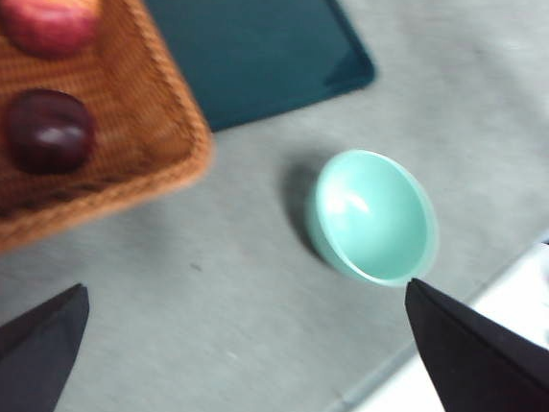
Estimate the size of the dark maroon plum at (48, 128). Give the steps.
Actual size ≈ 5.5 cm
Endpoints: (48, 90), (48, 173)
Size in pixels = 173 - 90 = 83 px
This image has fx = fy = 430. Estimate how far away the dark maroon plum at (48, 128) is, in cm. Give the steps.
Depth = focal length × actual size / size in pixels = 430 × 5.5 / 83 = 28.5 cm
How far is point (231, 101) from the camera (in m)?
0.42
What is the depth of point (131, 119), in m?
0.36
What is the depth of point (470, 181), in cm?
53.3
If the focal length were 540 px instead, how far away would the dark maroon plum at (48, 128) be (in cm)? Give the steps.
Depth = focal length × actual size / size in pixels = 540 × 5.5 / 83 = 35.8 cm
